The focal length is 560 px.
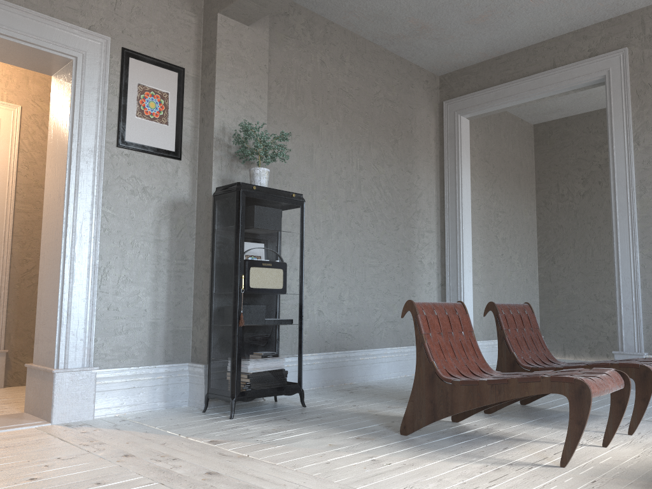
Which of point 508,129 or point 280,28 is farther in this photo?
point 508,129

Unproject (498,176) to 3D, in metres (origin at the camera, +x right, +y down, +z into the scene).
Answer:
(1.92, -0.88, 7.28)

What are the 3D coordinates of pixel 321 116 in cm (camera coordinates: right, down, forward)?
(-25, -114, 503)

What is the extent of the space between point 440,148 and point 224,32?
300 centimetres

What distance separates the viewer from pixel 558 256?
303 inches

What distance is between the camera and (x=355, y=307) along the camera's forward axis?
16.9 ft

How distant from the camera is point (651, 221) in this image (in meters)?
4.76

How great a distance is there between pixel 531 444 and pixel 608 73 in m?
3.70

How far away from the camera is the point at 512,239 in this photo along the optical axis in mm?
7427

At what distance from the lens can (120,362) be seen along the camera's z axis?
3.56 meters

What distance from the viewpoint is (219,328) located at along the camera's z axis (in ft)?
11.8

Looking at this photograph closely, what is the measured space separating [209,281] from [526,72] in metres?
3.84

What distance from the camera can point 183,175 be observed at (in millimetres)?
3980

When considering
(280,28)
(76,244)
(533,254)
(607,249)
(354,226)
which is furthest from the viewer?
(533,254)

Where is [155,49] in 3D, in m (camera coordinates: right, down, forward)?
(-1.35, -1.35, 3.89)

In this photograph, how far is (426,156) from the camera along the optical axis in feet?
20.2

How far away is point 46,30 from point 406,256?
3.66 metres

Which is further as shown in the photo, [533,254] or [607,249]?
[533,254]

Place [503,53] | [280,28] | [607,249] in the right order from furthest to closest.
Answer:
1. [607,249]
2. [503,53]
3. [280,28]

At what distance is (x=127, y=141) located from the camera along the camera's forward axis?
12.1ft

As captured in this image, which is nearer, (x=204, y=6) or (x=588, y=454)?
(x=588, y=454)

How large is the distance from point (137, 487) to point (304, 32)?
13.1 ft

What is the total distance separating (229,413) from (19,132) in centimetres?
321
